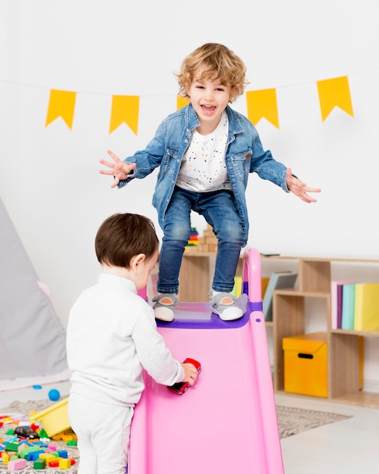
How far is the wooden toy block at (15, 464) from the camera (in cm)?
199.0
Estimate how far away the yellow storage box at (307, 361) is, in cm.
295.9
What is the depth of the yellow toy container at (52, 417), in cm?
225.8
